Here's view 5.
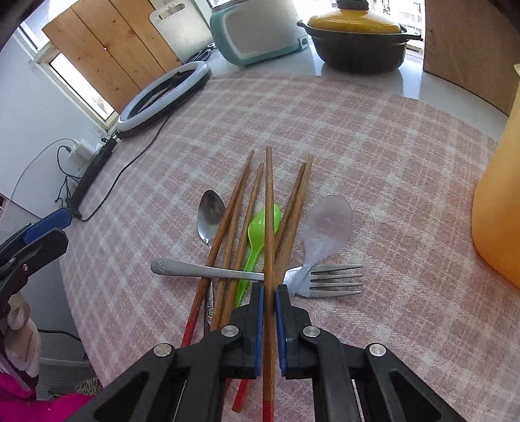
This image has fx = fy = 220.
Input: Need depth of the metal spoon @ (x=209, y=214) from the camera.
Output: 20.1 centimeters
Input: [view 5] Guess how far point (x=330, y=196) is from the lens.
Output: 17.6 centimeters
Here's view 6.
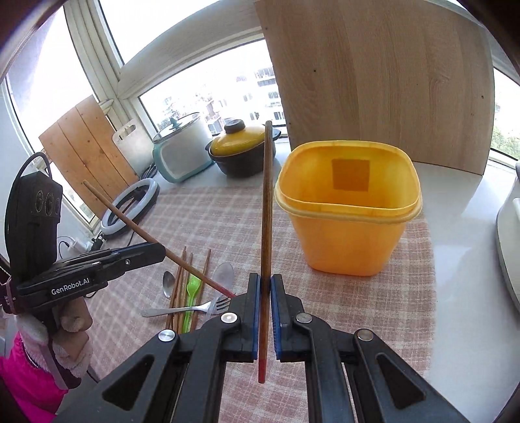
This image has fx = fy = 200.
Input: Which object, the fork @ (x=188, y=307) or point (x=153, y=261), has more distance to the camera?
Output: the fork @ (x=188, y=307)
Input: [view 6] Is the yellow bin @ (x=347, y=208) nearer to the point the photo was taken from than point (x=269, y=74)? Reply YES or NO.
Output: YES
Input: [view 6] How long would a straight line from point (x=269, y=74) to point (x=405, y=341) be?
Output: 65.2 centimeters
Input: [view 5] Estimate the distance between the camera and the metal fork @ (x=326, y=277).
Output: 14.6 centimeters
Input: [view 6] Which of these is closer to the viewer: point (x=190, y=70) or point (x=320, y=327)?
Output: point (x=320, y=327)
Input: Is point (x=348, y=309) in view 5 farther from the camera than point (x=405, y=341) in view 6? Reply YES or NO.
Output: NO
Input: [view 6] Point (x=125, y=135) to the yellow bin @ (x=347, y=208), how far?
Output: 84.1 centimeters
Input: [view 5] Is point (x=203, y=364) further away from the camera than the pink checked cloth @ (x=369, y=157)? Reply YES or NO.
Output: NO
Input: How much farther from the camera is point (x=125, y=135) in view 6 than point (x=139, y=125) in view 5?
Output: 24.7 centimeters
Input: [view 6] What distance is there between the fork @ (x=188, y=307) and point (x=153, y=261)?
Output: 15.4 centimeters
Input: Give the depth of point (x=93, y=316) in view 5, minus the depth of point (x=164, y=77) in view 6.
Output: -27.0 centimeters
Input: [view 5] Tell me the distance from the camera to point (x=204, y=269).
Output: 16.1 centimeters
